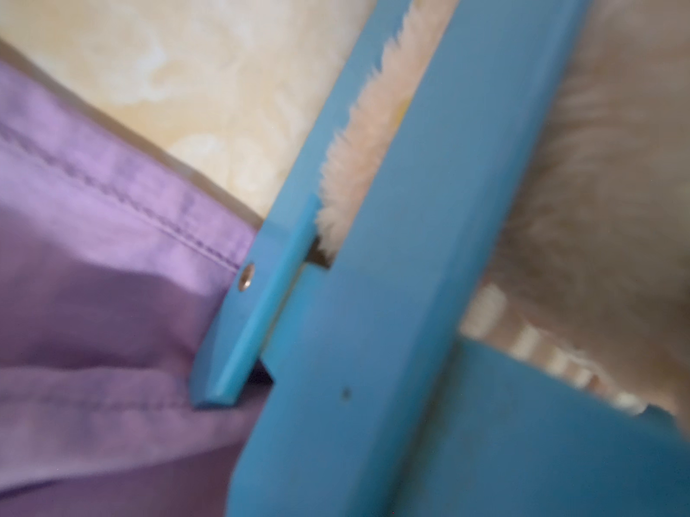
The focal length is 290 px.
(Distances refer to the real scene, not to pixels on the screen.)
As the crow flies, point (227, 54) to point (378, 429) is 3 in.
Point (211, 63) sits 3 in from the camera.
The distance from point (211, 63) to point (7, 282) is 2 in.
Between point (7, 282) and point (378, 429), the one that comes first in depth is point (378, 429).
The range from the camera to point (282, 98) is 3 in.
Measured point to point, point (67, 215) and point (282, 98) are 2 in apart.
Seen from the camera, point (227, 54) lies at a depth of 3 in.
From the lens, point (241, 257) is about 3 in away.
